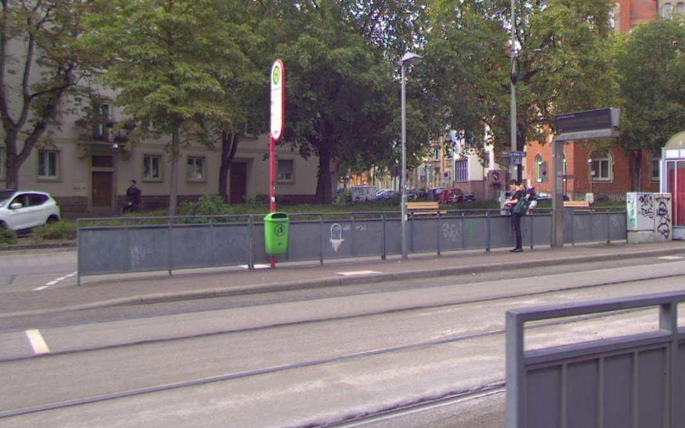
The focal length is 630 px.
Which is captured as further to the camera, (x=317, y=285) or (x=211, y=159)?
(x=211, y=159)

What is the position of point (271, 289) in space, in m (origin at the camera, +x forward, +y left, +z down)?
(9.22, 1.00, 1.04)

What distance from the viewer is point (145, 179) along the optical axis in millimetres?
39631

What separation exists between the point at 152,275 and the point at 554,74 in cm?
2363

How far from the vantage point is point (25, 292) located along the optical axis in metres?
9.03

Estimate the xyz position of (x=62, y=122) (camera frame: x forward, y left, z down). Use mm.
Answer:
(35600, 15289, -4852)

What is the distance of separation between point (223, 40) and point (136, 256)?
41.0ft

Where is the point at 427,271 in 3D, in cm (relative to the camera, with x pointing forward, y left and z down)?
(1081, -147, 95)

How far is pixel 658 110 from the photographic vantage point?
1281 inches

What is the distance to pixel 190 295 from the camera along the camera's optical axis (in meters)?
8.75

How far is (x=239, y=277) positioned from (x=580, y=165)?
4566 cm

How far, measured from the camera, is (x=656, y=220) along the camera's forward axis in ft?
55.9

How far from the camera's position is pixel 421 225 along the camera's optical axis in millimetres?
13501

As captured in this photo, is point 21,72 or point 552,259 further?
point 21,72

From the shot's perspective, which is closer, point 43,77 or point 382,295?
point 382,295

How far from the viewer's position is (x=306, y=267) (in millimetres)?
10736

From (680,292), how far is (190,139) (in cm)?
3635

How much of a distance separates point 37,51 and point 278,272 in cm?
2715

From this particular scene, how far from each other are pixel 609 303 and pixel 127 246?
7.38 m

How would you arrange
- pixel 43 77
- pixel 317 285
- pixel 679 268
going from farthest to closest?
pixel 43 77 → pixel 679 268 → pixel 317 285

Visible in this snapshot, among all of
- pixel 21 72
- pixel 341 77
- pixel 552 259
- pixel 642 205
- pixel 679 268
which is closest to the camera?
pixel 679 268

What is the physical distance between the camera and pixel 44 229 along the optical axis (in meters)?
19.0

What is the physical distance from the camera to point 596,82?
29.9m
